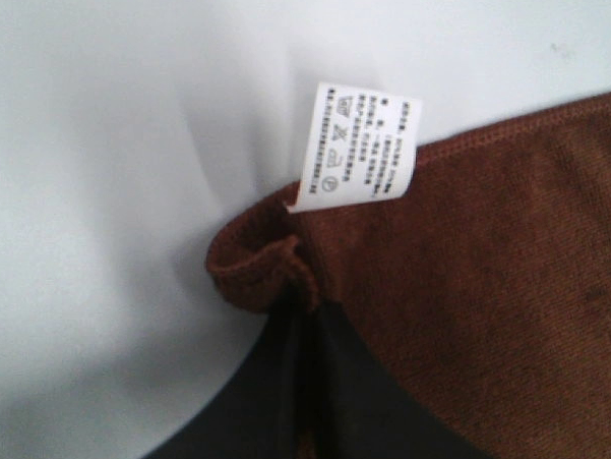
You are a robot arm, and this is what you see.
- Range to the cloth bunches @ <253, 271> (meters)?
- 0.114 metres
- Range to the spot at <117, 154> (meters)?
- 0.114 metres
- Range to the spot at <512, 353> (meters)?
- 0.134 metres
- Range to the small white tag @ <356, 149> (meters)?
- 0.114 metres
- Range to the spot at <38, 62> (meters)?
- 0.110 metres
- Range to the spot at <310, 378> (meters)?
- 0.113 metres
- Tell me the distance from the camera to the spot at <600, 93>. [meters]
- 0.148 metres
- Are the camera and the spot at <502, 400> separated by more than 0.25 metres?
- no
